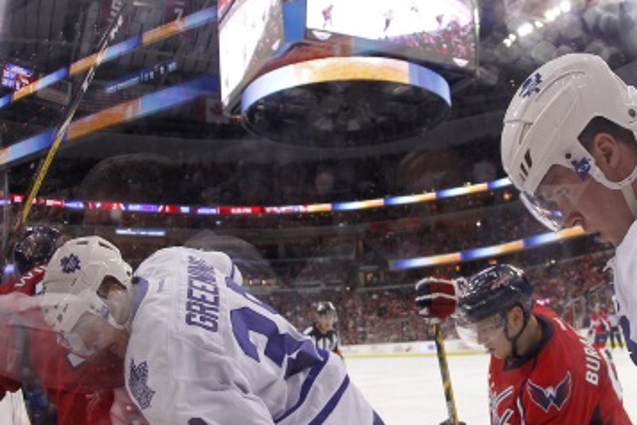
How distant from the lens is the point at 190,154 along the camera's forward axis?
8.41ft

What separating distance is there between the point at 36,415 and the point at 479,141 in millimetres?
19654

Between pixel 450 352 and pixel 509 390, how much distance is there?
9.88 meters

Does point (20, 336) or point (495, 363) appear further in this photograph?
point (495, 363)

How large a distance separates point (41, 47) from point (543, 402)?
5.11 ft

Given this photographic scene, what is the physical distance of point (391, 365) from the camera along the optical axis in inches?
428

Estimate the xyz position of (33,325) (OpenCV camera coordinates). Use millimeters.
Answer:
(-392, 157, 1095)

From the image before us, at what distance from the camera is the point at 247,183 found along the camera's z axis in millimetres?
3226

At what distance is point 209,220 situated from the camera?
2.45 m

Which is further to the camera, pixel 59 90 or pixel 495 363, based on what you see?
pixel 495 363

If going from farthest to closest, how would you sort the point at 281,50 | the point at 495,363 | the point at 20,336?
the point at 281,50
the point at 495,363
the point at 20,336

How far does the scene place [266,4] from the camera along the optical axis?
8.27m

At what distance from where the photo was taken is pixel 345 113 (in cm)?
1198

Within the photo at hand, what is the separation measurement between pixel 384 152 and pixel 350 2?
11477 mm

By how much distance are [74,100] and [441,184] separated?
20.6m

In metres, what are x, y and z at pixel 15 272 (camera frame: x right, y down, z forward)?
(-0.37, 0.07, 0.98)

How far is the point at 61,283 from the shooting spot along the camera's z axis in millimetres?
1272

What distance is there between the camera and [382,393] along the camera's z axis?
7.70 meters

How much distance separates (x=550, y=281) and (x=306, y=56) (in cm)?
964

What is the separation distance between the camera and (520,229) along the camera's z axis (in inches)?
778

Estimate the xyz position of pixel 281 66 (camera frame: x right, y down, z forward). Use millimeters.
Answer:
(-419, -1671, 8963)

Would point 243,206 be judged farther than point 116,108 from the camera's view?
Yes

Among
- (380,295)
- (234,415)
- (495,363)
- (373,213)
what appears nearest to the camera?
(234,415)
